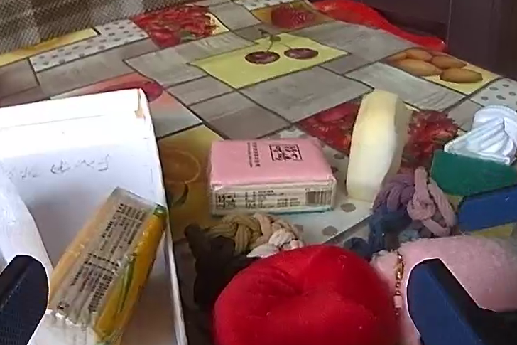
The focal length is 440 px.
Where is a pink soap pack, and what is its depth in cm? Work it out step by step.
Position in the image: (273, 174)
Opposite edges: (208, 177), (333, 173)
Size in the image = √((333 − 208)² + (177 − 173)²) = 125 px
True size ≈ 7.2 cm
Depth = focal length × true size ÷ size in the image = 440 × 7.2 ÷ 125 = 25.3 cm
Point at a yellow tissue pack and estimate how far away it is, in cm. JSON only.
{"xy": [99, 277], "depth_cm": 14.5}
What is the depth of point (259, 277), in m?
0.16
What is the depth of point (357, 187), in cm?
24.7
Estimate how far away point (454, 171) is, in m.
0.23
